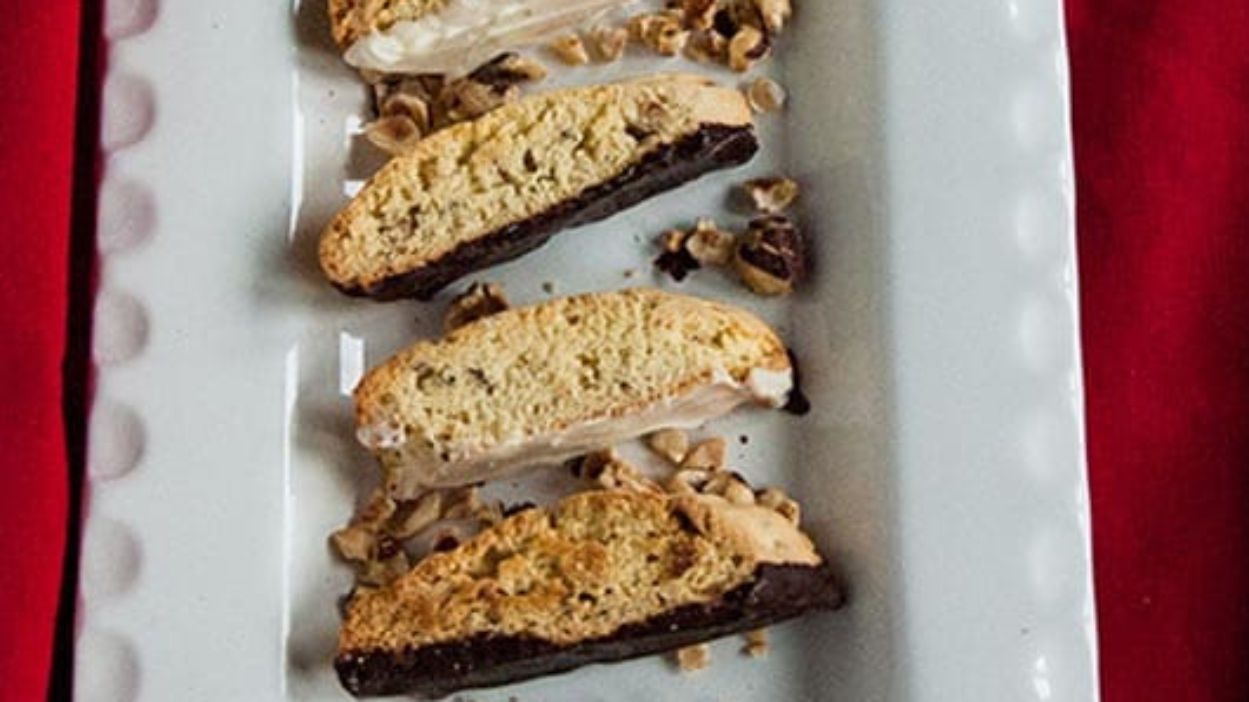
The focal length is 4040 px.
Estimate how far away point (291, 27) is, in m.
0.806
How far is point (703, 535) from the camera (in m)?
0.779
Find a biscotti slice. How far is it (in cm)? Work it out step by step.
Pixel: (580, 590)
Edge pixels: (340, 644), (811, 545)
Apparent size = √((811 - 340)² + (644 - 545)²) = 481 px
Physical size ≈ 9.3 cm
Depth = focal length · physical size / apparent size = 4040 · 9.3 / 481 = 78.1 cm
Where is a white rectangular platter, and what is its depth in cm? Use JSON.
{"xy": [901, 338], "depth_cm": 79.3}
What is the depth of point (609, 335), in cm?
79.3
